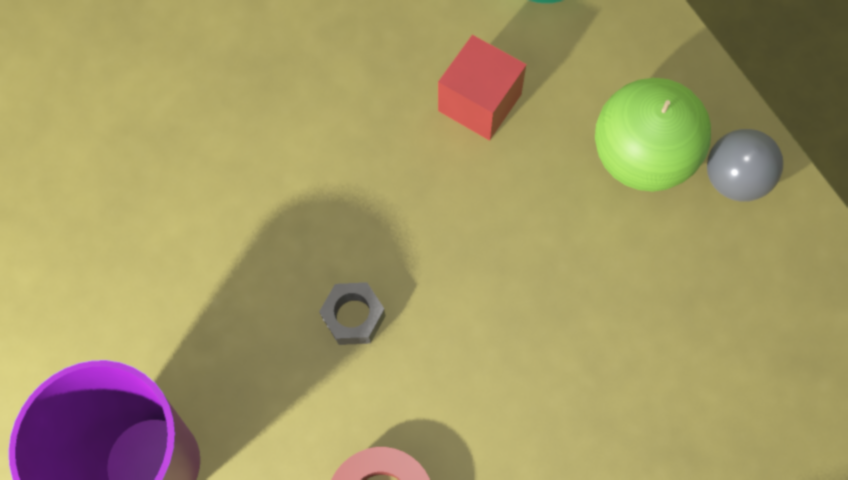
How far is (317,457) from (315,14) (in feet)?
0.94

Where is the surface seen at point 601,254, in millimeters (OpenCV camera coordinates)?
(106, 9, 565)

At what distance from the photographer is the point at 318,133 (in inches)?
23.42

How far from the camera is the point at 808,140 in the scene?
4.306 feet

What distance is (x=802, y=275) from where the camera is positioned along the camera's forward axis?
0.56m

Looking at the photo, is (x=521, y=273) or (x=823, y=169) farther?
(x=823, y=169)

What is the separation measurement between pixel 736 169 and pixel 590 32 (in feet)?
0.46

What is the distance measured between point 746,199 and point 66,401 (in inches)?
15.27

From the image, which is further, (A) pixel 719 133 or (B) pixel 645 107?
(A) pixel 719 133

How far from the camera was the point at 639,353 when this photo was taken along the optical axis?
1.787 feet

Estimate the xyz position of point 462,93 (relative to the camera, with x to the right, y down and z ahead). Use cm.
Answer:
(2.3, -8.6, 55.9)

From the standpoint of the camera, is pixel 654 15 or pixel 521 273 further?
pixel 654 15

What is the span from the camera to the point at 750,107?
59.4cm

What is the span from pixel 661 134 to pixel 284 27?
25.5cm

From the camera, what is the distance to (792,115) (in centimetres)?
132.5

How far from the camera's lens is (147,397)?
489 millimetres

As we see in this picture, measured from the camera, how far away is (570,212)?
1.883 ft
